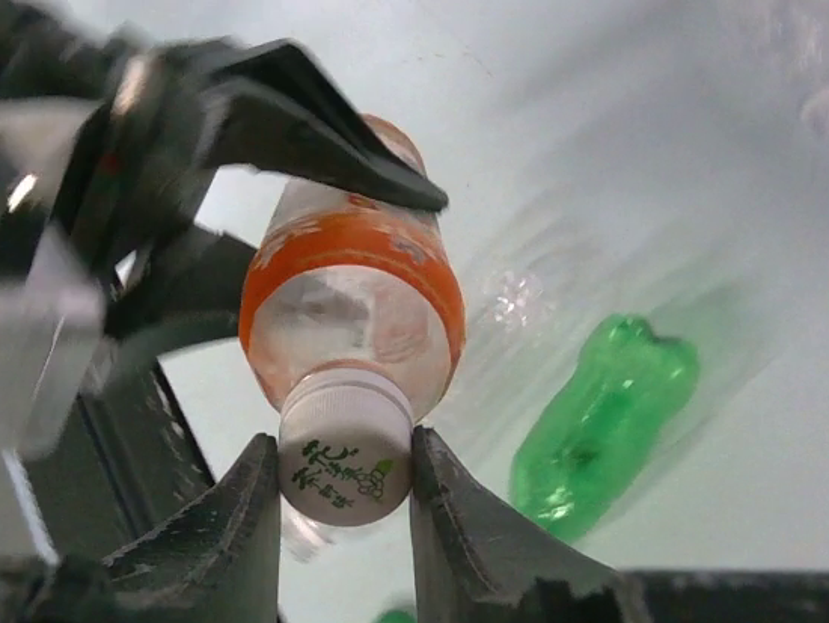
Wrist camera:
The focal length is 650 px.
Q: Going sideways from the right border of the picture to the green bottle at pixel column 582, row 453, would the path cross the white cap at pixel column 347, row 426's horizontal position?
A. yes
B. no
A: B
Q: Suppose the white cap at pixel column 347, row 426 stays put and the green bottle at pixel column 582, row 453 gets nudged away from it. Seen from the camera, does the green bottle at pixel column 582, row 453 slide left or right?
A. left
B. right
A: B
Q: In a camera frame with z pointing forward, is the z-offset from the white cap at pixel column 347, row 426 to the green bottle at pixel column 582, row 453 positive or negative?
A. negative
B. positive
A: B
